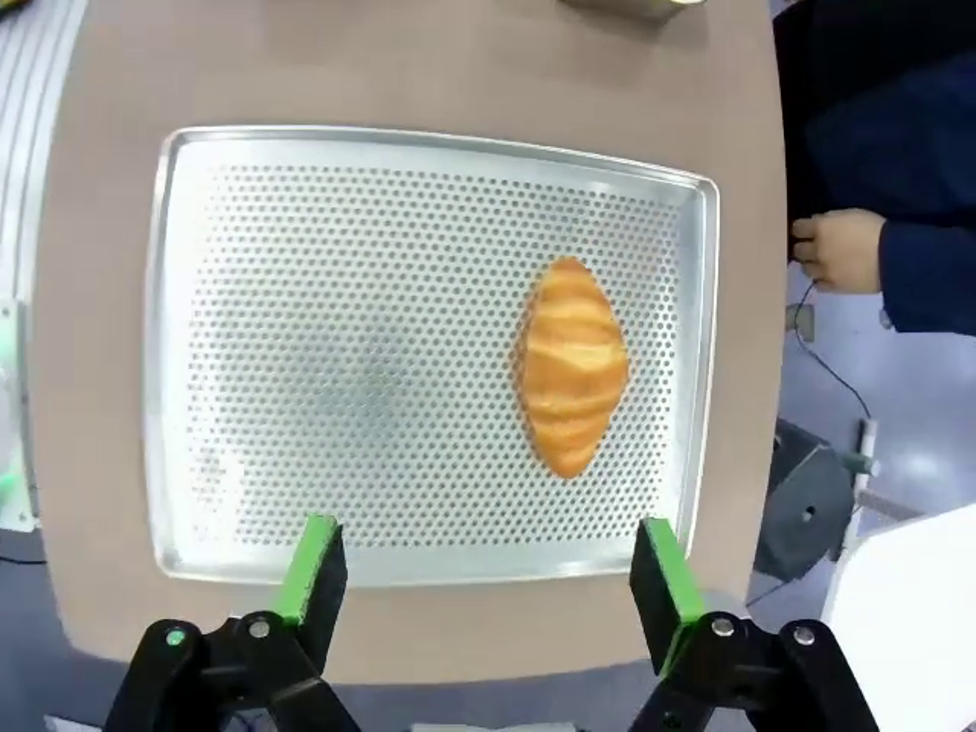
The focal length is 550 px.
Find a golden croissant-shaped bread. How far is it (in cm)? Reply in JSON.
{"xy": [574, 354], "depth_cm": 33.5}
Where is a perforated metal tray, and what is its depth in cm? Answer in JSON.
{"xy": [343, 273], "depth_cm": 34.7}
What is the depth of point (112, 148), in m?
0.303
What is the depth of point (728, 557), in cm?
43.5
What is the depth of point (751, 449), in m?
0.429
